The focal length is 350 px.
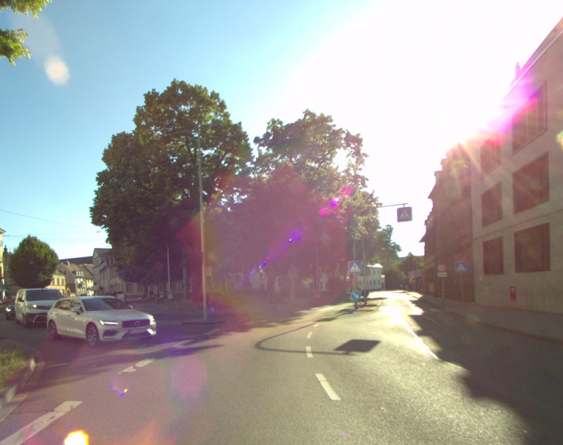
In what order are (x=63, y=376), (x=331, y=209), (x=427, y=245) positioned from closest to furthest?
(x=63, y=376), (x=331, y=209), (x=427, y=245)

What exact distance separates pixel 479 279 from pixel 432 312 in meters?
5.01

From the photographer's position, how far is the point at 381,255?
197 ft

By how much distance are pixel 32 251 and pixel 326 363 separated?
6748 centimetres

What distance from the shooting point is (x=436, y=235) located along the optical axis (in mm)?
43167

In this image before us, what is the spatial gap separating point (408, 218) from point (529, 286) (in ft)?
21.6

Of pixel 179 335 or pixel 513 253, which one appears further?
pixel 513 253

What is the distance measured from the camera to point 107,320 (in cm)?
871

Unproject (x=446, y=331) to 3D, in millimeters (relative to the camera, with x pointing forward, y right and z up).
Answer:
(13422, 5943, -4083)

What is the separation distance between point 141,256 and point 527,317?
32.3m

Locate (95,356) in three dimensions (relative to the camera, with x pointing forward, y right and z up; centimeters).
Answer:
(795, -480, -334)

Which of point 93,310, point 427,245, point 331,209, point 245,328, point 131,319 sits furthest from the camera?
point 427,245

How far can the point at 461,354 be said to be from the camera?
8.94 m

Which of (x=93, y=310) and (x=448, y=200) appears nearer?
(x=93, y=310)

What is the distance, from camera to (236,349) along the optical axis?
909cm

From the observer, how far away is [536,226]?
18116 millimetres

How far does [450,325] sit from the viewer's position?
15.4 m

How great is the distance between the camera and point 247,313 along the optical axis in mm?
22405

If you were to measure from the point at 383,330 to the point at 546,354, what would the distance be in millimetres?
5182

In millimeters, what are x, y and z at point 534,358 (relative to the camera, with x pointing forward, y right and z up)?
(8720, 5831, -3226)

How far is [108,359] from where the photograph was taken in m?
7.59

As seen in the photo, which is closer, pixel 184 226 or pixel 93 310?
pixel 93 310

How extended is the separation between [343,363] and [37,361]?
7321mm
